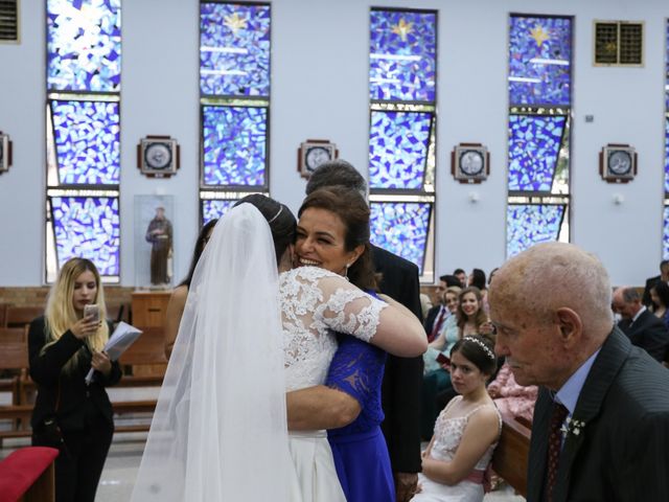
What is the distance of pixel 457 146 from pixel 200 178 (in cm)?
428

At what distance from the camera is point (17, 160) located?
45.0 feet

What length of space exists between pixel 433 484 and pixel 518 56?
489 inches

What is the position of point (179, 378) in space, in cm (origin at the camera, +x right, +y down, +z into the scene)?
(-39, 32, 223)

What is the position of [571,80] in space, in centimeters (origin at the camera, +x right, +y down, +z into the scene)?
(409, -295, 1535)

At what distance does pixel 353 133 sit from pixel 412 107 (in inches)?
45.2

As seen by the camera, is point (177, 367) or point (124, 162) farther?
point (124, 162)

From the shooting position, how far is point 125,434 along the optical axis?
795 centimetres

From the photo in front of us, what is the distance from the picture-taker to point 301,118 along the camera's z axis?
1450cm

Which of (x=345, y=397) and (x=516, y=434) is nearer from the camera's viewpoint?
(x=345, y=397)

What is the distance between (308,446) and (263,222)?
0.57 meters

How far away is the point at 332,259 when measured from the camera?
225 cm

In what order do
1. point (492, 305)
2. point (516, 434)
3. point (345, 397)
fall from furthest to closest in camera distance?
point (516, 434)
point (345, 397)
point (492, 305)

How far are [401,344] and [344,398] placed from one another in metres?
0.19

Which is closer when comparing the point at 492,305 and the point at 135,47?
the point at 492,305

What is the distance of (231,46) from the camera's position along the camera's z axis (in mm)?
14469

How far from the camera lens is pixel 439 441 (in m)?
4.11

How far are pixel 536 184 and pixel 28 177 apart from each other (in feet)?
27.6

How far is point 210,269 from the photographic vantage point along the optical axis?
2.20 metres

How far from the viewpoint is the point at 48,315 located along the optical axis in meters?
4.13

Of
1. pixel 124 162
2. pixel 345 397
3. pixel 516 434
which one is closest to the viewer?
pixel 345 397

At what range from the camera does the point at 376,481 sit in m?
2.31

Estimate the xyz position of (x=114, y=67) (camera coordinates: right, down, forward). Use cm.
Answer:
(-351, -292, 1416)
